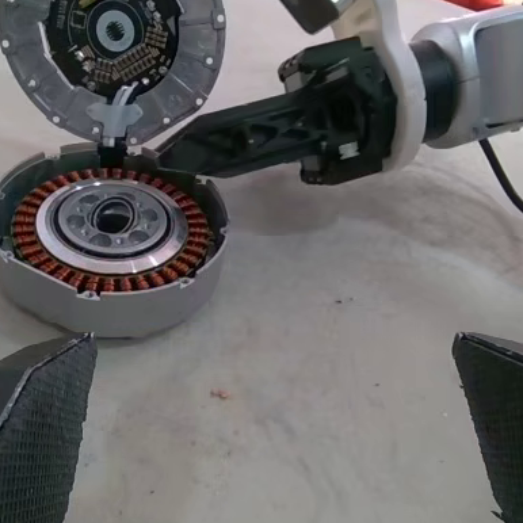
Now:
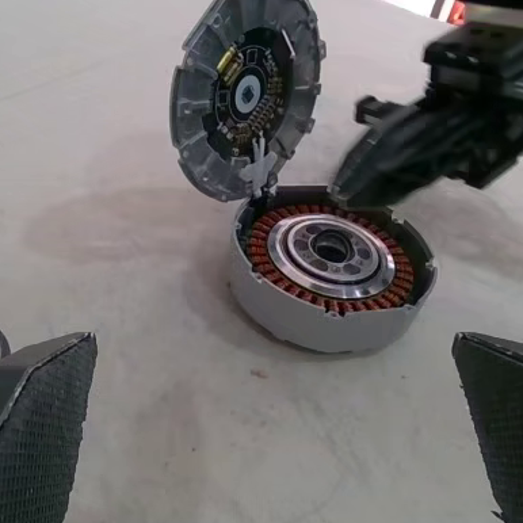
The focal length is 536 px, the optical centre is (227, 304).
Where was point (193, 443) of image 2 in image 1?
[150, 485]
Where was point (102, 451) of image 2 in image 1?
hidden
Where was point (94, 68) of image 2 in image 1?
hidden
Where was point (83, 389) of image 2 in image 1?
on the gripper
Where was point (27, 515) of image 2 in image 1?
on the gripper
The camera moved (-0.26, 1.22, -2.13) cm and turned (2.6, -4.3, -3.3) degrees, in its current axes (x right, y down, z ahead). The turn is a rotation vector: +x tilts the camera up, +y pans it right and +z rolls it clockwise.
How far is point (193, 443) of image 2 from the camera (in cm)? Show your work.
In image 1: (150, 485)
Lens distortion: small
Corrected for the turn = (150, 485) rotated by (-2.6, 4.3, 3.3) degrees = (179, 507)
Parallax in y = 507 - 443 = 64 px
Pixels from centre = 507 - 304 = 203 px
Depth = (focal length * move down - pixels from centre * move ahead) / parallax = (536 * 1.22 - 203 * (-2.13)) / 64 = (653.92 - (-432.39)) / 64 = 1086.31 / 64 = 17.0 cm
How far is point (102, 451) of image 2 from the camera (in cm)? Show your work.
In image 1: hidden, so can't triangulate
Estimated depth: about 16.3 cm
